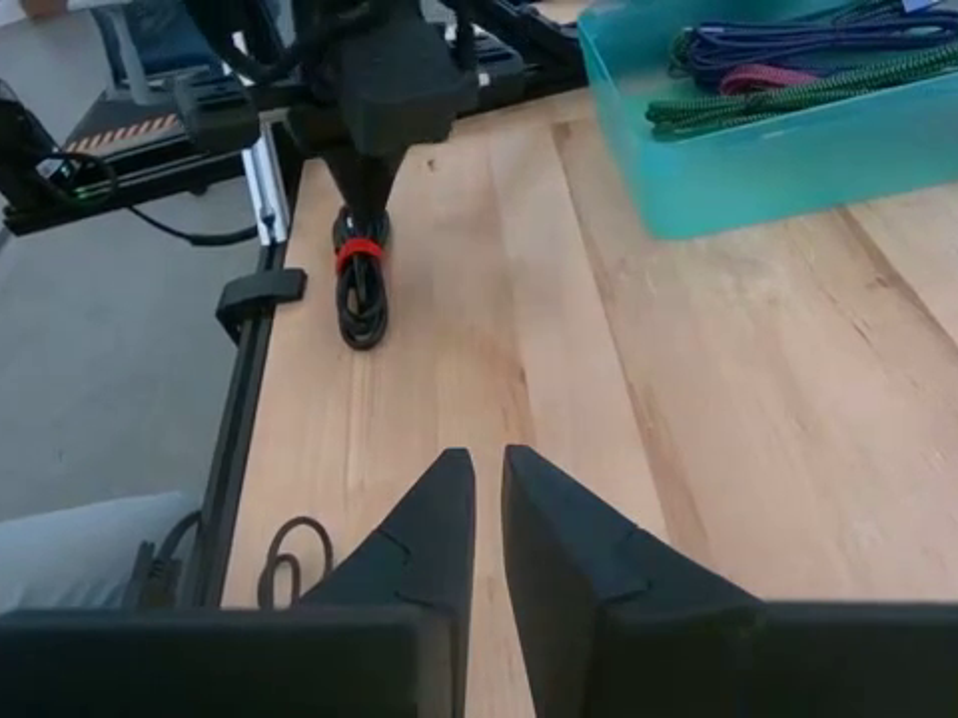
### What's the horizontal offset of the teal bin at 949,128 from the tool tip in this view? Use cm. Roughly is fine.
Right 24 cm

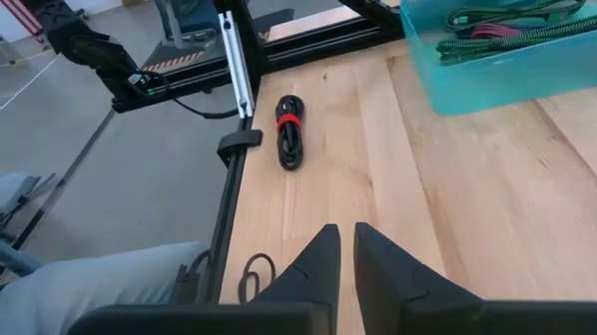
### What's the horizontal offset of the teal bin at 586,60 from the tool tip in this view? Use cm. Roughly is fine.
Right 25 cm

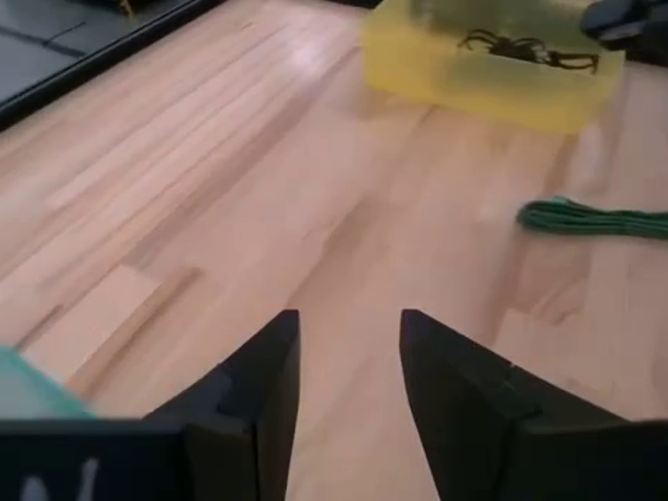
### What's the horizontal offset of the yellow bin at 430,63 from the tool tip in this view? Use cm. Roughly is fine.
Right 11 cm

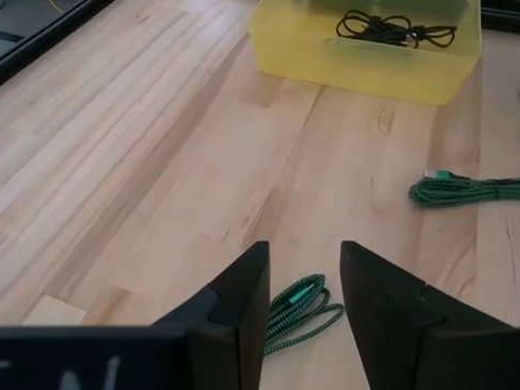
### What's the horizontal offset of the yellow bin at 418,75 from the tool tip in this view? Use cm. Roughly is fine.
Right 15 cm

